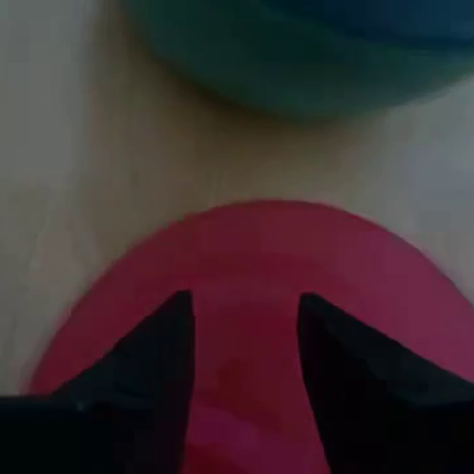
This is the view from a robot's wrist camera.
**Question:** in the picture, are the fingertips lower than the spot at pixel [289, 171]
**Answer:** yes

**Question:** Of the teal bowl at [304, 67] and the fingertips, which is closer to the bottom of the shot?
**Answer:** the fingertips

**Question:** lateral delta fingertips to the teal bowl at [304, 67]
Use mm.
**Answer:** right: 15

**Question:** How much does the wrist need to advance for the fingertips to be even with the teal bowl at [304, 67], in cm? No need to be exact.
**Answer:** 2

